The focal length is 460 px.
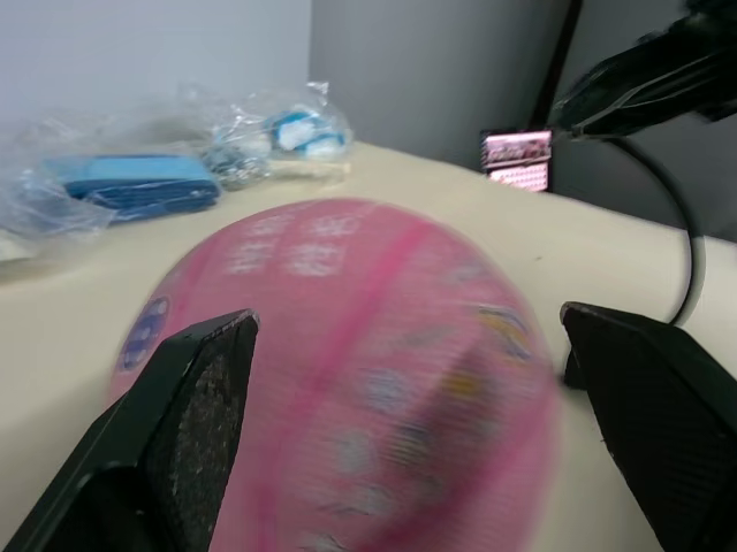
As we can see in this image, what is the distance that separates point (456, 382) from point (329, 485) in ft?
0.13

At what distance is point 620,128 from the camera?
193 millimetres

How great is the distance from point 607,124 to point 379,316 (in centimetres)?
14.2

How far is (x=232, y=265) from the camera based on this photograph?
0.463ft

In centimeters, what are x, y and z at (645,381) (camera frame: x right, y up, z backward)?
(4.4, -1.7, -7.4)

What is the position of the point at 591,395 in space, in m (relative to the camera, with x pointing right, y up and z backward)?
(0.046, -0.025, -0.096)

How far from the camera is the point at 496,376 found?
12.0cm

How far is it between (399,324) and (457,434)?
31mm

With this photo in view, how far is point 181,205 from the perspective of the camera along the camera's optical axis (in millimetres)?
527

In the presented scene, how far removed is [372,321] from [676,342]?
68mm

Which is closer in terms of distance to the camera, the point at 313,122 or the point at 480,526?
the point at 480,526

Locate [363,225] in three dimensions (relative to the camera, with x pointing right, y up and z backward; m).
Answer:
(-0.003, 0.016, -0.148)

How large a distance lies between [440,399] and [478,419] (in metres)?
0.01

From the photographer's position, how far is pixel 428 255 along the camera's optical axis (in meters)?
0.14

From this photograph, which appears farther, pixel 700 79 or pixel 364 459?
pixel 700 79

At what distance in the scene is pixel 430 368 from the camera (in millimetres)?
116

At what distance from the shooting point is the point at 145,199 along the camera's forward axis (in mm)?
497

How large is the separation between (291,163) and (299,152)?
5.8 centimetres

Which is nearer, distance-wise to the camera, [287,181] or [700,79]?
[700,79]

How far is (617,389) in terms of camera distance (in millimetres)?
82

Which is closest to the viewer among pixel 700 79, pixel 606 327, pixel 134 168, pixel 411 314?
pixel 606 327

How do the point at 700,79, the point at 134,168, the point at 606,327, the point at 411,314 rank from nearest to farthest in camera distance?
the point at 606,327 < the point at 411,314 < the point at 700,79 < the point at 134,168

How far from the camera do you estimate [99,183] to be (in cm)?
46.4
